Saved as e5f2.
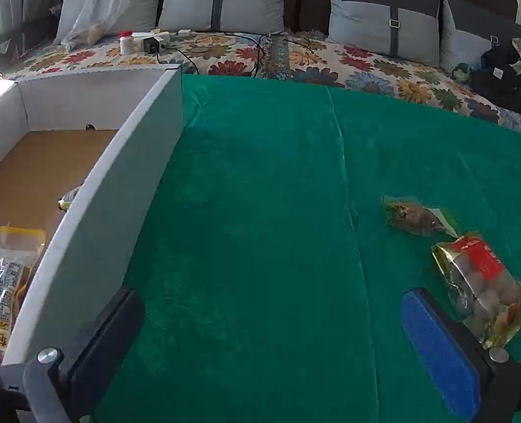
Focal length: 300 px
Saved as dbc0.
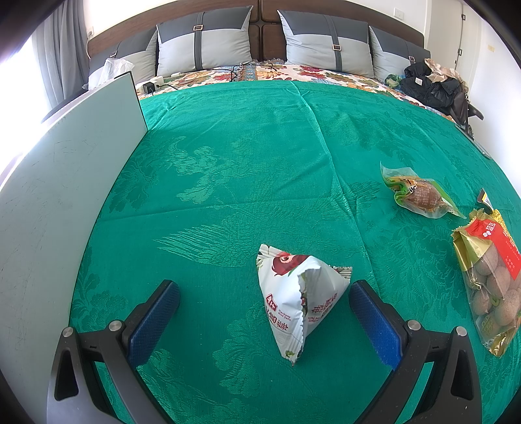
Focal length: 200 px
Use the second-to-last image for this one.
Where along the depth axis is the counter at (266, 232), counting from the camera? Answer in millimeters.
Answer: 310
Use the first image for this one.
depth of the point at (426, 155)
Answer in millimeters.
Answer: 441
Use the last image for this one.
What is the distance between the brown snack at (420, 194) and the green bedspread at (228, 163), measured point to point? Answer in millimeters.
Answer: 173
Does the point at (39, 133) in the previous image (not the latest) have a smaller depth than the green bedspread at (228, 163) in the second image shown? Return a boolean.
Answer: false
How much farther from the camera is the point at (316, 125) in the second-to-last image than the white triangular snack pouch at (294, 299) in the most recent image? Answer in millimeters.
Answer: 391
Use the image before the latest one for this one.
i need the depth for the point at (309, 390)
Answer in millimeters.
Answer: 202
